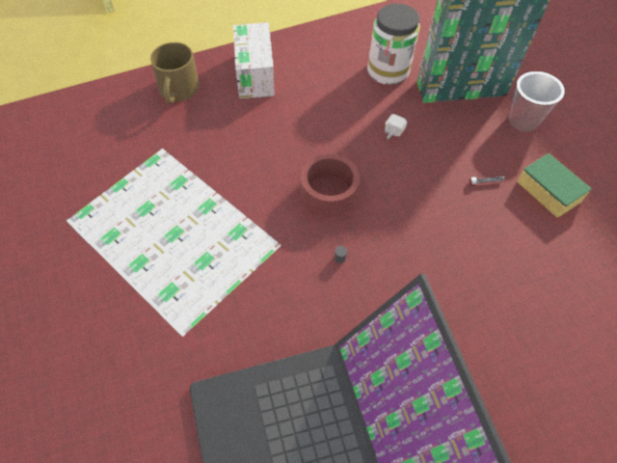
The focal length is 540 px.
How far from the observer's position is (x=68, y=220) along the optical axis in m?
0.890

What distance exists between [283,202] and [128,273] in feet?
0.915

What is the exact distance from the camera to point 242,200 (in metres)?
0.918

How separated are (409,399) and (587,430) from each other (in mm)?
269

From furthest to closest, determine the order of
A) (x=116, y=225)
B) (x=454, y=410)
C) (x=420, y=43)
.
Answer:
(x=420, y=43), (x=116, y=225), (x=454, y=410)

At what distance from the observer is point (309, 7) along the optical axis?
2.175m

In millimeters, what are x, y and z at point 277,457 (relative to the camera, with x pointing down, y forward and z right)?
(290, 695, -40)

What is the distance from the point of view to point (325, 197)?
865mm

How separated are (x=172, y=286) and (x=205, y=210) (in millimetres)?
147

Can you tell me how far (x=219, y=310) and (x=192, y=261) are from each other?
0.096 m

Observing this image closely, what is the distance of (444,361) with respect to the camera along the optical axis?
23.98 inches

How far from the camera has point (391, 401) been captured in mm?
675

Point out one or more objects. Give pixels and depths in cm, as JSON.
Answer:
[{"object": "sponge", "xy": [553, 184], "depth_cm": 90.0}, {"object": "cup", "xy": [536, 90], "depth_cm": 99.4}, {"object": "mug", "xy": [177, 79], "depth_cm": 99.1}]

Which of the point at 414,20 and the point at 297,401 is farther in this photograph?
the point at 414,20

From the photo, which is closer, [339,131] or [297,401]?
[297,401]

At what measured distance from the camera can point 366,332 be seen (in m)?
0.720

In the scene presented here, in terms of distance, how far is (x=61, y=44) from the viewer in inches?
80.57

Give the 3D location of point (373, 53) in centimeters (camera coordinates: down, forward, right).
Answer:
(-33.2, 102.2, 12.1)
